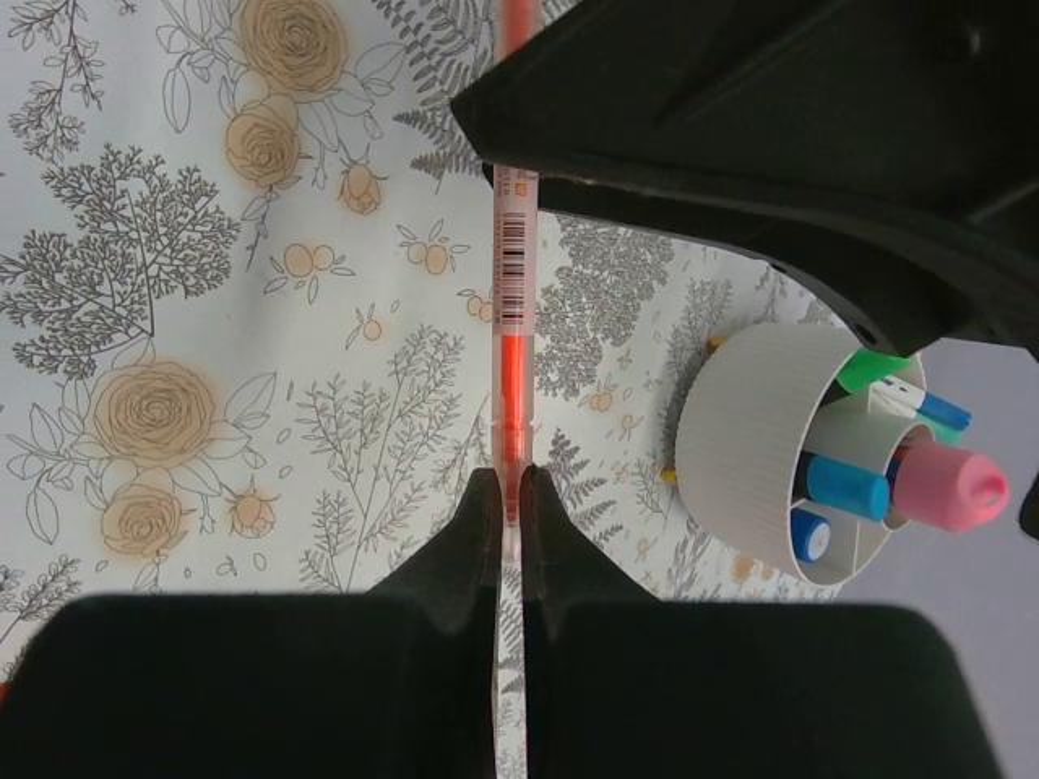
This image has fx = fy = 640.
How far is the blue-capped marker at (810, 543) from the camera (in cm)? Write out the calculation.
True size ≈ 2.8 cm
Edge pixels: (810, 512), (810, 562)
Apparent size = 562 - 512 = 50 px
Depth = focal length * true size / apparent size = 640 * 2.8 / 50 = 35.8 cm
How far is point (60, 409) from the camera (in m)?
0.216
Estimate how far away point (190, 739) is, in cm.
3.0
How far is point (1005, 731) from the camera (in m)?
0.526
